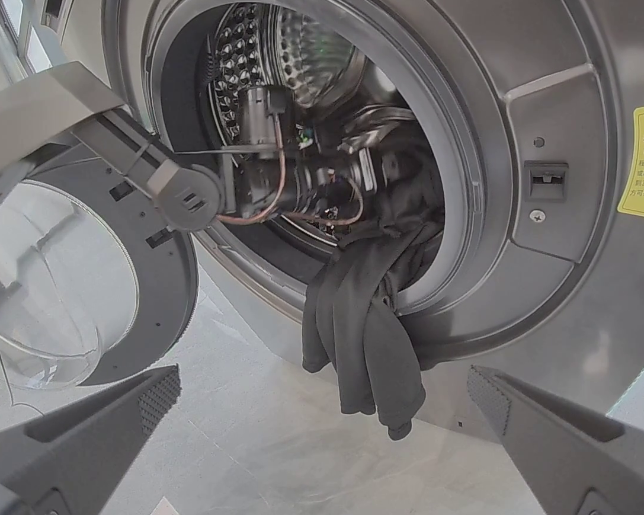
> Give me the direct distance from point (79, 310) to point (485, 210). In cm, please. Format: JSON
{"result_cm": 42.1}
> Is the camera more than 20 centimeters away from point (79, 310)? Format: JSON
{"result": true}
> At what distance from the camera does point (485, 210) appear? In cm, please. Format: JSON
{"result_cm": 16.1}
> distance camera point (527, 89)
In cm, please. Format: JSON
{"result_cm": 10.4}
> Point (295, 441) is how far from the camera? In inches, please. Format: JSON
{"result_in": 21.5}
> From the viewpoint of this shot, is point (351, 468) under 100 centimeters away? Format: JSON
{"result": true}
